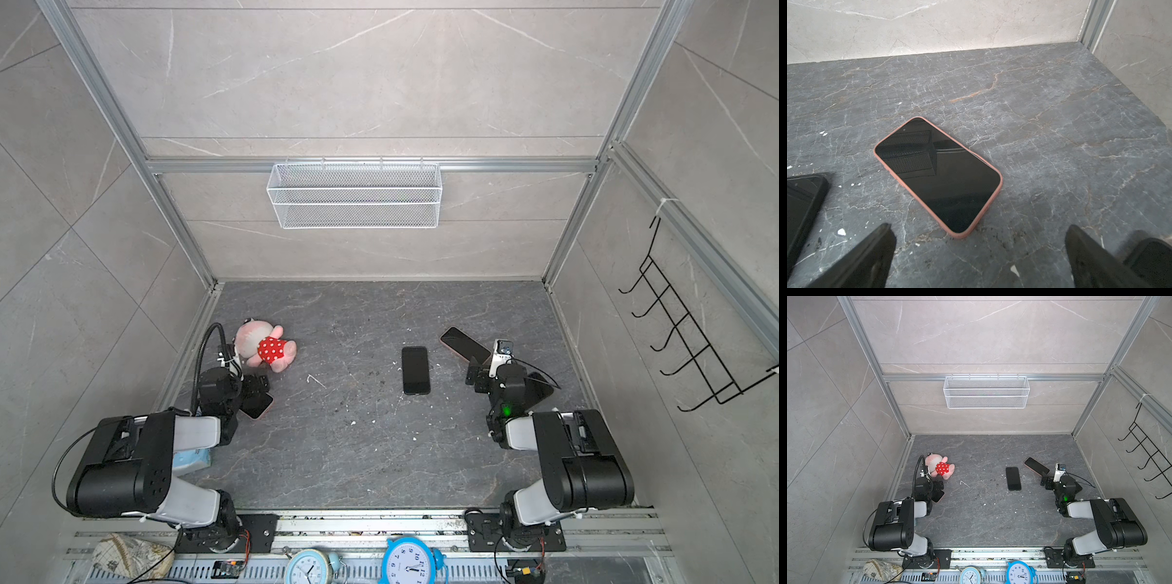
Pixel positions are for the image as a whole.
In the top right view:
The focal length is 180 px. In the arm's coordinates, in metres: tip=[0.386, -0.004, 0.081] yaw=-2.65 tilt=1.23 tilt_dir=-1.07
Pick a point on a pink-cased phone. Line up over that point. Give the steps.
Pink-cased phone: at (937, 174)
Going straight down, the gripper lands at: (984, 259)
Gap right in the image ≈ -0.050 m
Gap up in the image ≈ 0.070 m
Image right, in the arm's axes = (cos(yaw), sin(yaw)) = (cos(-2.65), sin(-2.65)) = (-0.882, -0.472)
Image up, in the arm's axes = (-sin(yaw), cos(yaw)) = (0.472, -0.882)
Move = gap right × image right + gap up × image up = -0.050 × (-0.882, -0.472) + 0.070 × (0.472, -0.882) = (0.077, -0.038) m
Target = tip + move = (0.386, -0.004) + (0.077, -0.038) = (0.463, -0.042) m
Distance to move = √(0.077² + (-0.038)²) = 0.086 m
Lined up already (within 0.02 m)? 0.086 ≥ 0.02, so no
